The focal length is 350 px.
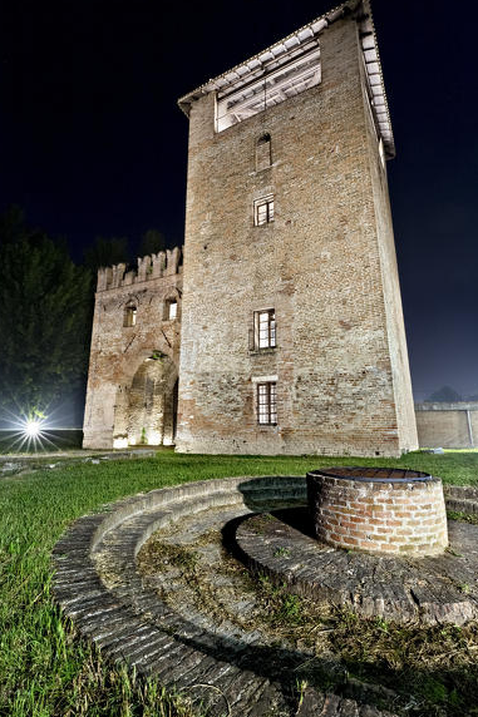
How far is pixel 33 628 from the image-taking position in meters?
1.82

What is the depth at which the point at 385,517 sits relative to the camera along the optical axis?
3165 millimetres

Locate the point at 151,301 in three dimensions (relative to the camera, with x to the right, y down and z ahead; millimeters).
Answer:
(-4516, -2945, 18136)

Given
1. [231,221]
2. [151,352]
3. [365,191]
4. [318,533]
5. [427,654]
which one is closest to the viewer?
[427,654]

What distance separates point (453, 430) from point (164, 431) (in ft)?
62.5

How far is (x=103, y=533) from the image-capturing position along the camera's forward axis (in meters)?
3.85

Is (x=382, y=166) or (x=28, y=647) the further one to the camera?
(x=382, y=166)

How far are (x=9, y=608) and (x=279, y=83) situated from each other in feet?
63.8

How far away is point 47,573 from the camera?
242 cm

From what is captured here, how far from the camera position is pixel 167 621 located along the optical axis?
82.4 inches

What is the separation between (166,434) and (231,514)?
1428 centimetres

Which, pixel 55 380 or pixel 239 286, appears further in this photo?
pixel 55 380

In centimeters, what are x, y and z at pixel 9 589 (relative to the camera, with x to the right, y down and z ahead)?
(-145, 146, 223)

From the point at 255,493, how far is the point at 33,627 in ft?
15.9

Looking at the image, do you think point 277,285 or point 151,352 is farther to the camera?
point 151,352

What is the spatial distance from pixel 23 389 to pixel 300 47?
1998 cm

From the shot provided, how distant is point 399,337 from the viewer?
1341cm

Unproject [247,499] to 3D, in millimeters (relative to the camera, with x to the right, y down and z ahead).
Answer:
(153, 2434, 6062)

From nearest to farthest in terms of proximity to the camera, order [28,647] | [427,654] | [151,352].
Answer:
[28,647], [427,654], [151,352]

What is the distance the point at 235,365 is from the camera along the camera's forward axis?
12.9 m

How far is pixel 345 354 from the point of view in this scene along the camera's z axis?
35.6ft

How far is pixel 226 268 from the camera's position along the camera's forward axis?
546 inches

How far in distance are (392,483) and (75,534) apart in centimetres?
298
